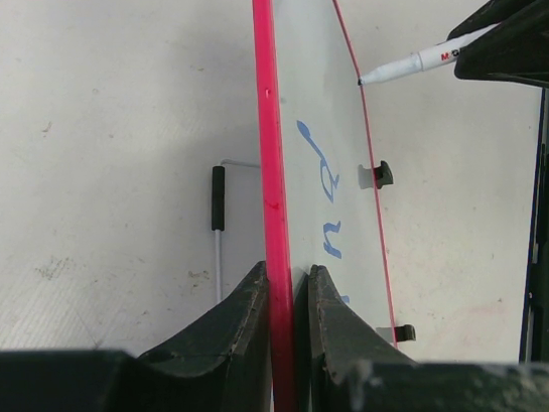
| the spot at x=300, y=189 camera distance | 15.1 cm |
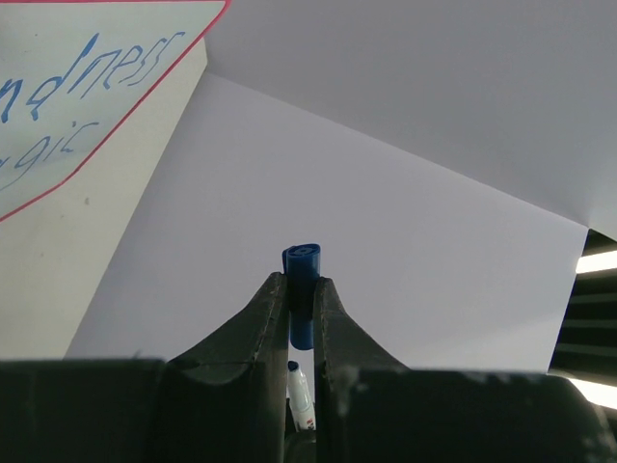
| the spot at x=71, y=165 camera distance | 41.6 cm |
